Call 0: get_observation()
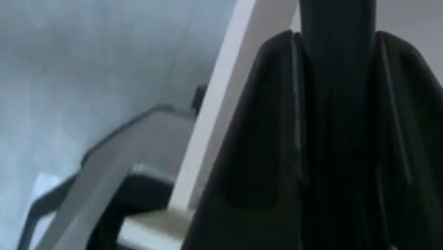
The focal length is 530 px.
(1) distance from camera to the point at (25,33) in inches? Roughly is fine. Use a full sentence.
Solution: From the lens, the point at (25,33) is about 49 in away.
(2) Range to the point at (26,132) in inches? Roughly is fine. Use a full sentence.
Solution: Seen from the camera, the point at (26,132) lies at a depth of 50 in.
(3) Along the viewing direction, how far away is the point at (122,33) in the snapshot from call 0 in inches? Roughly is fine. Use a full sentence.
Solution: The z-distance from the camera to the point at (122,33) in the snapshot from call 0 is 46 in.
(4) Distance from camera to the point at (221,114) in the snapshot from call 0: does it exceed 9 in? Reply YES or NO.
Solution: YES
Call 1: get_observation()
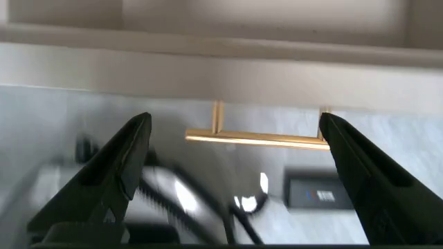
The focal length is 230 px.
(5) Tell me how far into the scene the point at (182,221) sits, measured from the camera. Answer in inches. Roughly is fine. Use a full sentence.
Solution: Relative to the camera, the point at (182,221) sits at a depth of 17 in.
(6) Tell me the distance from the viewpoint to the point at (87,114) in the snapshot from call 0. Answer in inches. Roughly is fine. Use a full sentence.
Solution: The point at (87,114) in the snapshot from call 0 appears at a camera distance of 47 in.
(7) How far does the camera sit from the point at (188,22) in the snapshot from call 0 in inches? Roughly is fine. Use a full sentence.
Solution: From the lens, the point at (188,22) in the snapshot from call 0 is about 44 in away.
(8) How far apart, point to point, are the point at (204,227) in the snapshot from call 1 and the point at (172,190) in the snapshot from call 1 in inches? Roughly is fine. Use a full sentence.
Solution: In the real scene, the point at (204,227) in the snapshot from call 1 and the point at (172,190) in the snapshot from call 1 are separated by 4 in, point to point.
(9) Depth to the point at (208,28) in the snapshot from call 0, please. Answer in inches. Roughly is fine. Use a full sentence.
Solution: Along the camera's viewing axis, the point at (208,28) in the snapshot from call 0 is 43 in out.
